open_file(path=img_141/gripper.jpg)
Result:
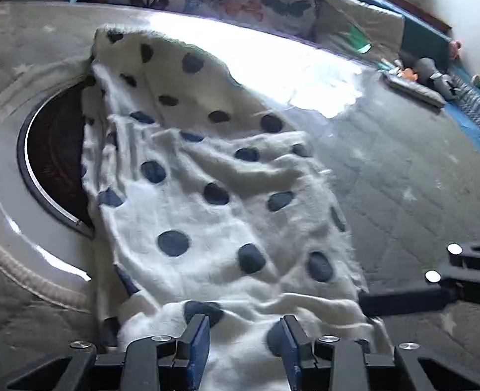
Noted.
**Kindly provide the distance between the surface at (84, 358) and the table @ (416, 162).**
46.1 cm

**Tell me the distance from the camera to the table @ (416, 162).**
44.6 cm

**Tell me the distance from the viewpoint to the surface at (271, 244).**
23.4 cm

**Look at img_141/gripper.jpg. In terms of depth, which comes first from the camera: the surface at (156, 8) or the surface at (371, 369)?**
the surface at (371, 369)

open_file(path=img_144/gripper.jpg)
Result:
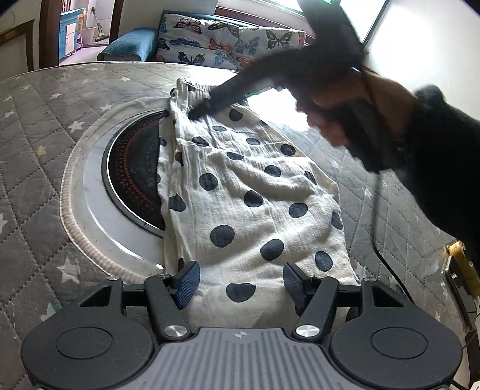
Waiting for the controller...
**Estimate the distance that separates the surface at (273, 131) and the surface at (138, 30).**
152.8 cm

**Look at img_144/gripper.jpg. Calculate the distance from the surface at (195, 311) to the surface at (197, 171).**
14.0 cm

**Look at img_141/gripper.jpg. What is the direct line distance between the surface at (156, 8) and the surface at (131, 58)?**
132.5 cm

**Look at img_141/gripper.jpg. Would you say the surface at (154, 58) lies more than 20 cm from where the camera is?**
yes

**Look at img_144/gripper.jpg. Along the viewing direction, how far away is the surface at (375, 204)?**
31.5 cm

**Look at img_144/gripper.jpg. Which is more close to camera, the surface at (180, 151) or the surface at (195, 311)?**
the surface at (195, 311)

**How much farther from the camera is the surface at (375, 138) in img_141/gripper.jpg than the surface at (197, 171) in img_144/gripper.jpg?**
21.6 cm

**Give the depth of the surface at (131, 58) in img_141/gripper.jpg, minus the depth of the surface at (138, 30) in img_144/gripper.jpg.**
-80.4 cm

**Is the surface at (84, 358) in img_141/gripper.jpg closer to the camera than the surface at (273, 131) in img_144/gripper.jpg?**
yes

